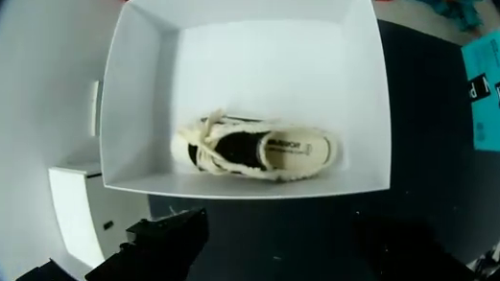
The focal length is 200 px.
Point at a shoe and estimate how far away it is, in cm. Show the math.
Pixel: (226, 145)
Edges: (248, 176), (258, 121)
Size in pixels = sqrt((258 - 248)^2 + (176 - 121)^2) = 56 px
Actual size ≈ 7.3 cm
Depth = focal length * actual size / size in pixels = 200 * 7.3 / 56 = 26.1 cm
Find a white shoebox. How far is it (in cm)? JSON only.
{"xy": [278, 44], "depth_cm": 34.1}
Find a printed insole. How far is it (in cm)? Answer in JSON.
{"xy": [291, 150], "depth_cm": 31.9}
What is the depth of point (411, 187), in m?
0.346
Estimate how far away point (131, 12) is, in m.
0.224
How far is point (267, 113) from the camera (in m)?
0.343
